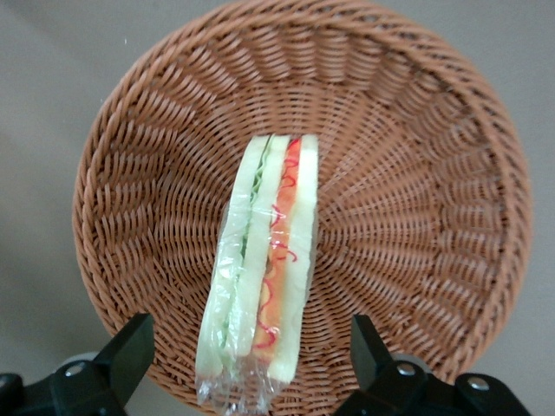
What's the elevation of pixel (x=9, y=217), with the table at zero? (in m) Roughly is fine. 0.00 metres
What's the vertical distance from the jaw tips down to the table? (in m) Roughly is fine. 0.11 metres
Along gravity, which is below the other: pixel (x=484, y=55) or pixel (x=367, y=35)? pixel (x=484, y=55)
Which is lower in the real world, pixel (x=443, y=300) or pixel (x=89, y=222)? pixel (x=443, y=300)
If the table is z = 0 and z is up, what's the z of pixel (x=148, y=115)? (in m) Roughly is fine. 0.04 metres
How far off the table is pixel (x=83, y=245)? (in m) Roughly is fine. 0.05 metres
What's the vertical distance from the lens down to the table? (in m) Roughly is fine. 0.26 metres
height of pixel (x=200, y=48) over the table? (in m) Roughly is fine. 0.05 metres
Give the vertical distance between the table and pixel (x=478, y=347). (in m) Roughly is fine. 0.06 metres
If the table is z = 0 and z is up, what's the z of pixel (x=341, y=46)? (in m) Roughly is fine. 0.04 metres
